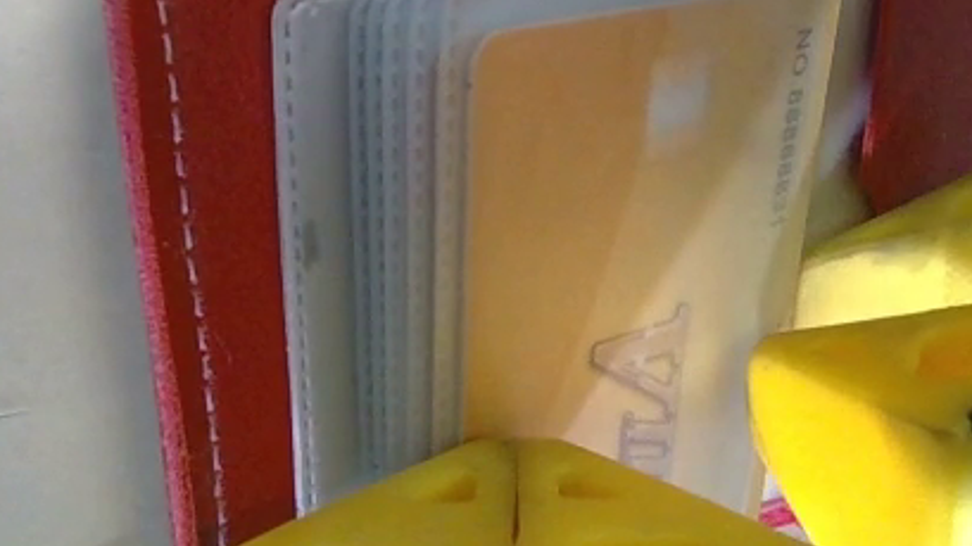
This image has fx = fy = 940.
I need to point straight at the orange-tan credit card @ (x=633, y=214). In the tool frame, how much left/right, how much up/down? Right by 0.011 m, then up by 0.025 m.
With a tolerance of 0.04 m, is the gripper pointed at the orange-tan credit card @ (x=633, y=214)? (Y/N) Y.
